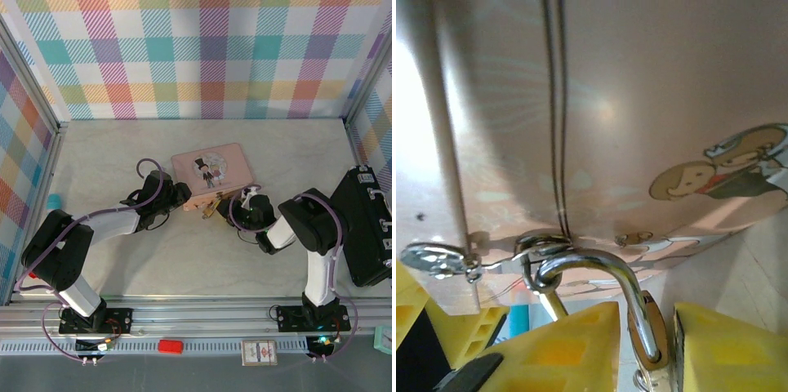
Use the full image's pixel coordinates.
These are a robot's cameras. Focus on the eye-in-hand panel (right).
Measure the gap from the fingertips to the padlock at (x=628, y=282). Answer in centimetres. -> approx. 1.6 centimetres
